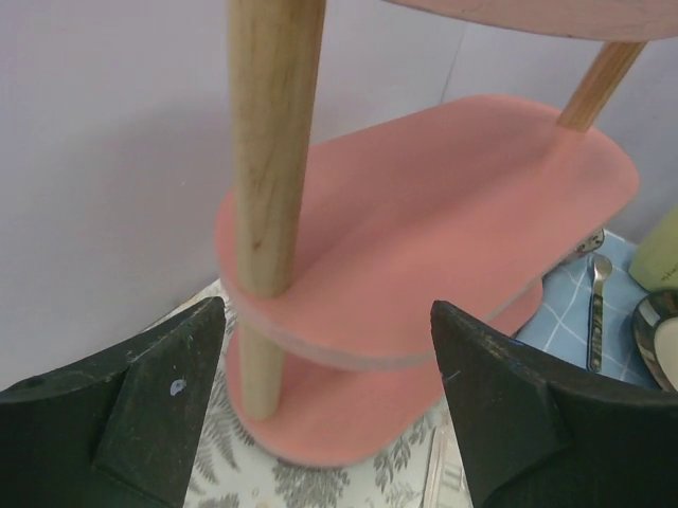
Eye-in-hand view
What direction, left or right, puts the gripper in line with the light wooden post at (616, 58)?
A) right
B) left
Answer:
A
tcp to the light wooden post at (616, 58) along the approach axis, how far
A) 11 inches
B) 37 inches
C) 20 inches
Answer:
A
